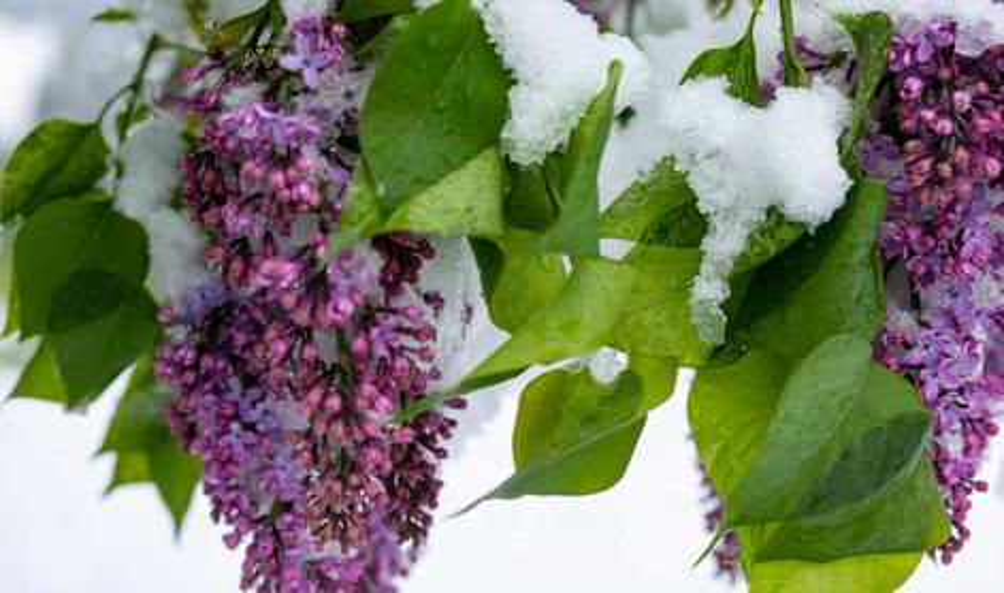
Question: What's the green leaf at pixel (806,538)'s width, in centimeters? Roughly is fine.
Answer: 5 cm

Question: Is the breadth of the icy snow crust at pixel (753,171) smaller than 3 cm? (yes/no)
Answer: no

Question: Report the depth value at the icy snow crust at pixel (753,171). Measure in centimeters. Roughly is fine.
Answer: 50 cm

Question: The small green leaflet at pixel (553,329) — how long is it, in centimeters? Roughly is fine.
Answer: 6 cm

